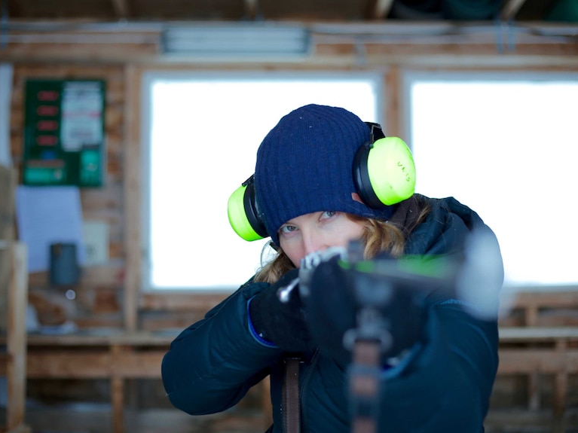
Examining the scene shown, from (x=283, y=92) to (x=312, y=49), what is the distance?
42cm

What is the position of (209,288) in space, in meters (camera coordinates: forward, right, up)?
(4.72, -0.62, -0.57)

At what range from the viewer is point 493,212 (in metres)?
4.84

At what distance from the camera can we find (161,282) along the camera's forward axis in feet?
15.6

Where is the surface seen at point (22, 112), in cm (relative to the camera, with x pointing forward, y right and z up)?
(473, -211, 82)

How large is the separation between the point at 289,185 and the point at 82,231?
151 inches

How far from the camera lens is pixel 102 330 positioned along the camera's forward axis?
463cm

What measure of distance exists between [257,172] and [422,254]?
1.32ft

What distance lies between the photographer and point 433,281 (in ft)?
2.30

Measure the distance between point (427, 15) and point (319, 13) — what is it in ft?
2.92

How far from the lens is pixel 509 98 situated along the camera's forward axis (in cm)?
489

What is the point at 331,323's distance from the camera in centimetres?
76

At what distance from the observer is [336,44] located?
4.63 m

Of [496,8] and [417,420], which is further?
[496,8]

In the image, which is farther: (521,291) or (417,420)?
(521,291)

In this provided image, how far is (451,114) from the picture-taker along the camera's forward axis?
192 inches

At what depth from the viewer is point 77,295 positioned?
15.5 ft

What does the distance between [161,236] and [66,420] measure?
1573 mm

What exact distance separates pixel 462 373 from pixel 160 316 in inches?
162

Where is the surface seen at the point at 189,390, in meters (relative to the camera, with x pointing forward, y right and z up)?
(1.31, -0.22, -0.38)

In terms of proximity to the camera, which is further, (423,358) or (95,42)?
(95,42)
